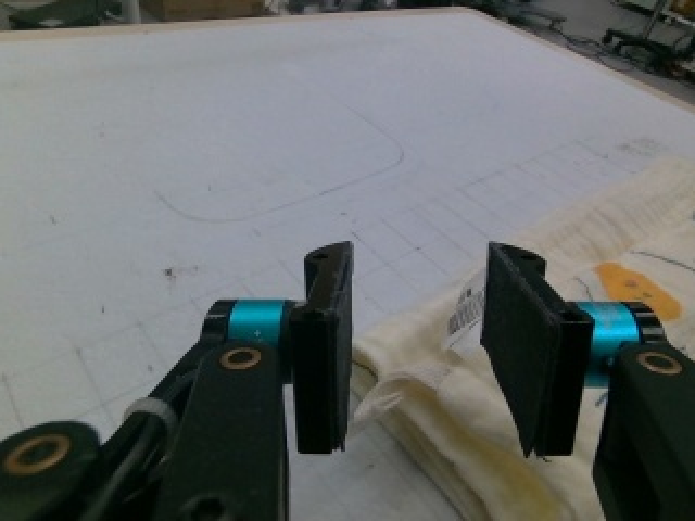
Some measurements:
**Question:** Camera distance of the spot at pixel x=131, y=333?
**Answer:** 17 centimeters.

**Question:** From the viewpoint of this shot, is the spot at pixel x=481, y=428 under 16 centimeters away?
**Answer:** Yes.

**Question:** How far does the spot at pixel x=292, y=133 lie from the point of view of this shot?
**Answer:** 28 centimeters.

